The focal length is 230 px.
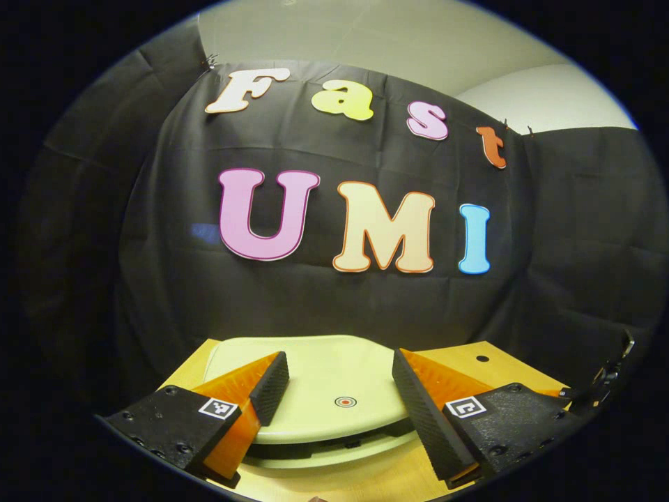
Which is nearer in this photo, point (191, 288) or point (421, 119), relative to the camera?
point (191, 288)

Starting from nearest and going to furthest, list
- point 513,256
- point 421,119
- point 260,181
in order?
1. point 260,181
2. point 421,119
3. point 513,256

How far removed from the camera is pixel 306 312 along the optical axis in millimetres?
639

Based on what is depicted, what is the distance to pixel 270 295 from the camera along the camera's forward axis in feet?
2.025

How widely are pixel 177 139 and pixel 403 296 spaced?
0.976 metres

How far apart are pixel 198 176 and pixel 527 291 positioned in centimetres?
140.2

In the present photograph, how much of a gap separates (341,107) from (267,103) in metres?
0.246

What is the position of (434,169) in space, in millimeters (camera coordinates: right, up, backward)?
(347, 328, -677)

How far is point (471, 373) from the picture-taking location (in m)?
0.527

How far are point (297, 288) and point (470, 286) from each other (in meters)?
0.638

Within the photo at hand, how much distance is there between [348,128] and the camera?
0.611 m

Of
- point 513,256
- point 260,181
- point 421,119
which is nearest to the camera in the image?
point 260,181

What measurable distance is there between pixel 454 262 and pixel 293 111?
793 millimetres

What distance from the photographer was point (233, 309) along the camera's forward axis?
605 mm

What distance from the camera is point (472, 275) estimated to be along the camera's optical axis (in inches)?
28.63

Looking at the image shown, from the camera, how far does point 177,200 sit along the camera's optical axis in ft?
1.796

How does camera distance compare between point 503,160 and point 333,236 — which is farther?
point 503,160

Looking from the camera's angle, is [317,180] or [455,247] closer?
[317,180]

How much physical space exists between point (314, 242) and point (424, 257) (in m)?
0.358

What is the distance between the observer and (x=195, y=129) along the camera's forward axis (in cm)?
52.5

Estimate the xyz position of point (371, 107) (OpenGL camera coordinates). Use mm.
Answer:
(126, 575, -623)

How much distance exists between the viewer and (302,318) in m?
0.640

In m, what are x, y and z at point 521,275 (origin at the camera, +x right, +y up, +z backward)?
(0.882, -0.122, -0.774)
